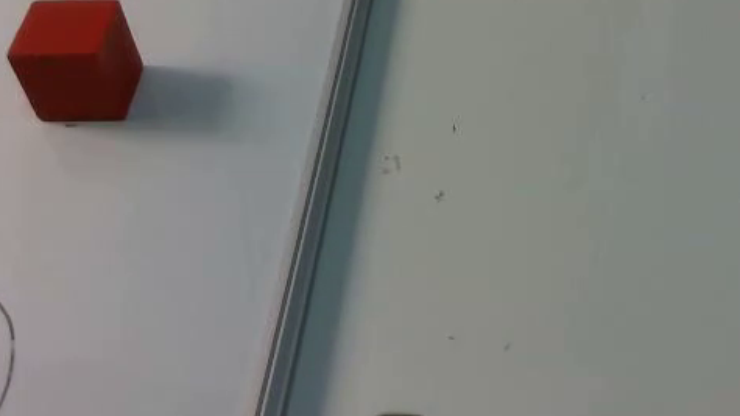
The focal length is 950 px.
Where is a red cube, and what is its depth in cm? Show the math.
Pixel: (74, 61)
Edge pixels: (10, 62), (141, 58)
Span in the image = √((141 - 10)² + (62 - 58)²) = 131 px
Physical span ≈ 7.1 cm
Distance from the camera = focal length × physical span / span in the image = 950 × 7.1 / 131 = 51.5 cm
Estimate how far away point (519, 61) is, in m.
0.586
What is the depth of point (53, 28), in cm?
52.9
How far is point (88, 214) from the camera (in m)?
0.506
